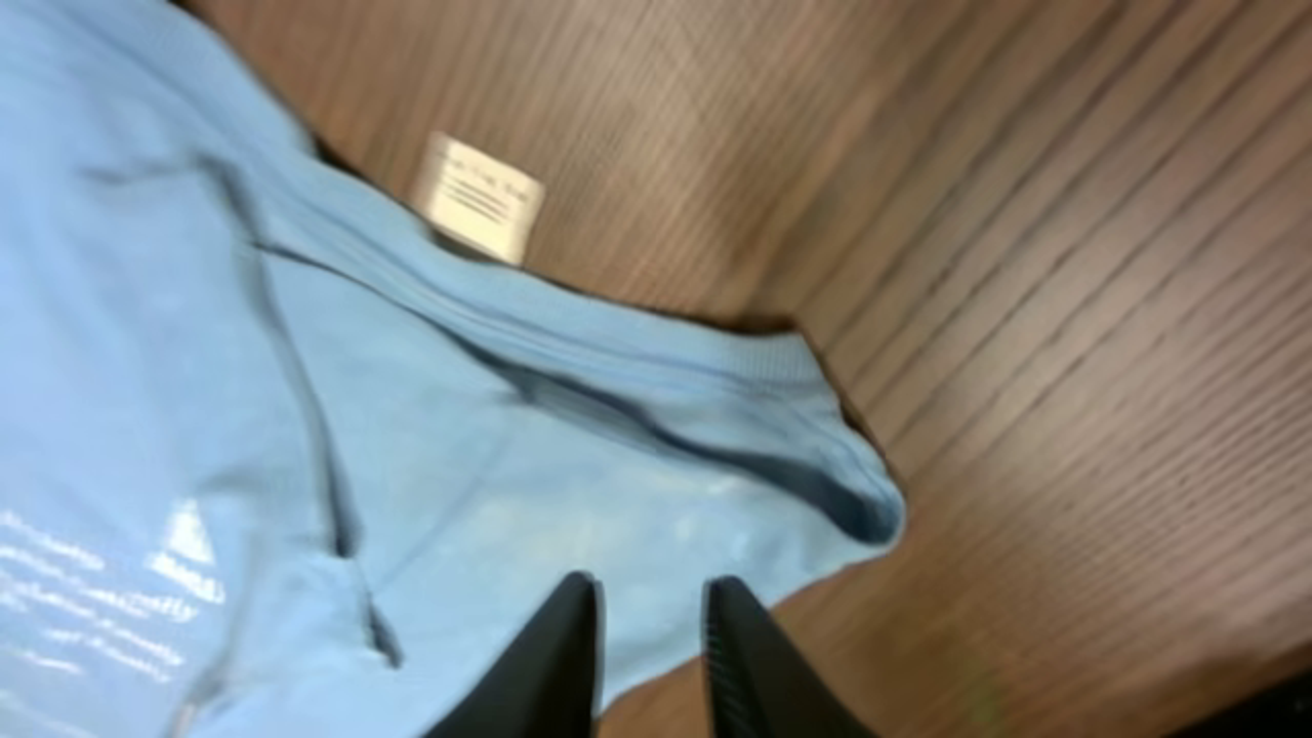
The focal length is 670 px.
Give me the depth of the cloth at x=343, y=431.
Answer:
around 20.7 cm
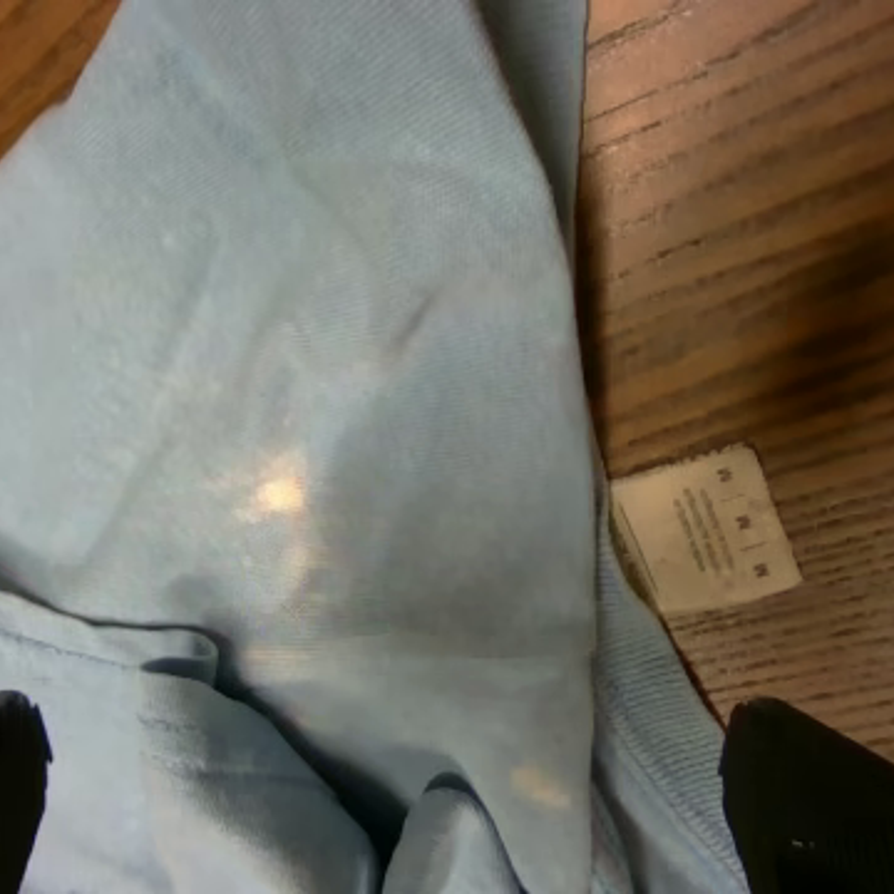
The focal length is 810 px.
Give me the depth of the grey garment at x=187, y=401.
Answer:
around 15.7 cm
